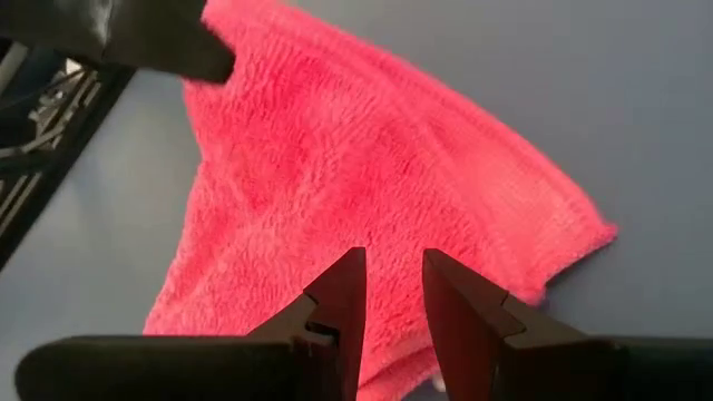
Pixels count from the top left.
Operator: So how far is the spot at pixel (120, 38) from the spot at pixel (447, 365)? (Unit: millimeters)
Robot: 142 millimeters.
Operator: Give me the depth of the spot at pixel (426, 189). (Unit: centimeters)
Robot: 13.9 centimeters.
